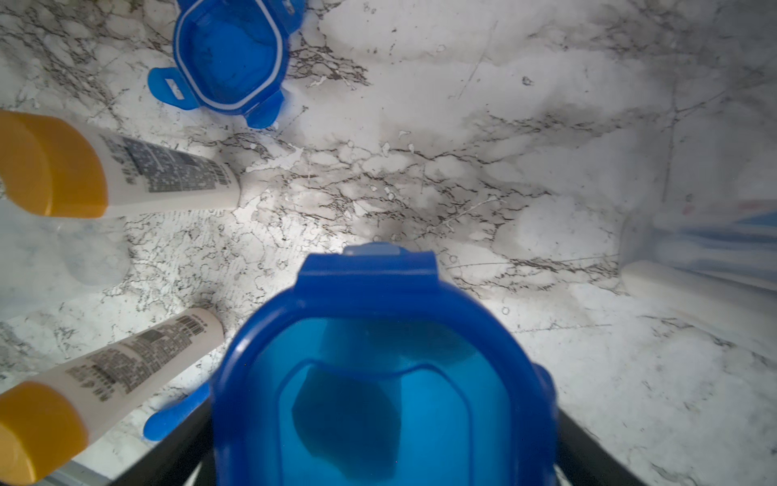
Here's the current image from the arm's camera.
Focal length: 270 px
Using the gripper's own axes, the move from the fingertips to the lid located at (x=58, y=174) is 12.1 cm to the left, 6.1 cm up and 3.6 cm forward.
